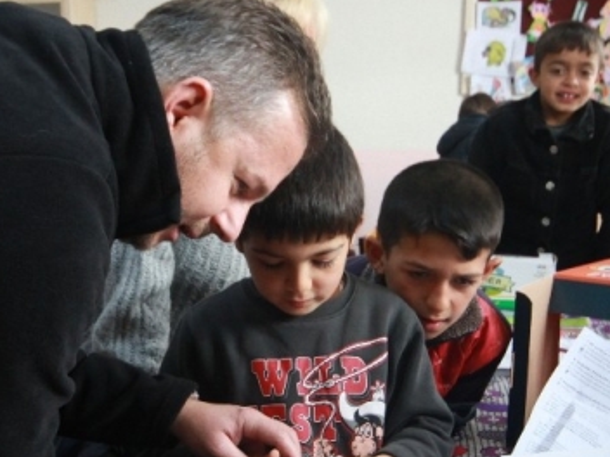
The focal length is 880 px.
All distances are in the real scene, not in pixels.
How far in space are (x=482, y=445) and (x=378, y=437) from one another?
0.24 metres

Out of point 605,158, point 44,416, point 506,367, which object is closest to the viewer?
point 44,416

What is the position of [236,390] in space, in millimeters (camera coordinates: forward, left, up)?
(1076, 84, -200)

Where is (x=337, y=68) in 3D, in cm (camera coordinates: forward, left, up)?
(511, -17, 90)

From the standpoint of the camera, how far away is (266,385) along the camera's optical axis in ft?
3.54

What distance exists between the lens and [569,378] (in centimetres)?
116

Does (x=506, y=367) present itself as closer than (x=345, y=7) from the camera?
Yes

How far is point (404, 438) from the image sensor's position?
105 centimetres

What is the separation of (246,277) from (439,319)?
279 mm

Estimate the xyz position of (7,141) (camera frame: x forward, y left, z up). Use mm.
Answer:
(532, 182, 54)

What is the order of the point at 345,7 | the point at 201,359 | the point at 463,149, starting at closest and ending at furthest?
the point at 201,359, the point at 463,149, the point at 345,7

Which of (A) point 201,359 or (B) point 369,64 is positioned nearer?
(A) point 201,359

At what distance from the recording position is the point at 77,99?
1.98 feet

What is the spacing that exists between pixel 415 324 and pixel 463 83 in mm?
4009

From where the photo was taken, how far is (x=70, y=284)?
21.1 inches

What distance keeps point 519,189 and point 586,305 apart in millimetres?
1278

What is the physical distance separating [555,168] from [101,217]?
6.71 feet

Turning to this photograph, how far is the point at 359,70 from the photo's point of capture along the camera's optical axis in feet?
16.7

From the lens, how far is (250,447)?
952mm

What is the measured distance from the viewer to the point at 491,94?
4.95m

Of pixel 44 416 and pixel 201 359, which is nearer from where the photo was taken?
pixel 44 416

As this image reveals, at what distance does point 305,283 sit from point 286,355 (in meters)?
0.09

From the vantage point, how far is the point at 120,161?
0.64 m
